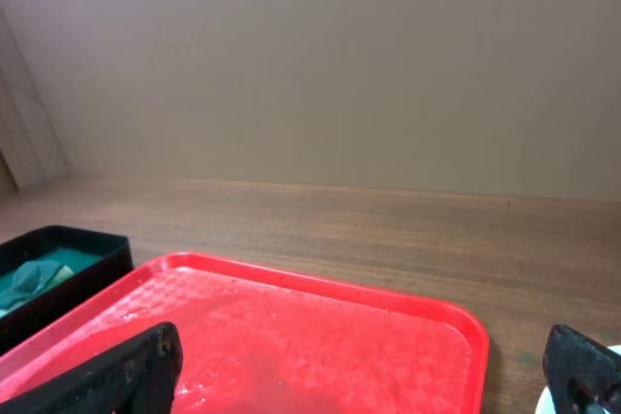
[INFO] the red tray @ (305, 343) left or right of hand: left
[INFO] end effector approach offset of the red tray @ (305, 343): 18.7 centimetres
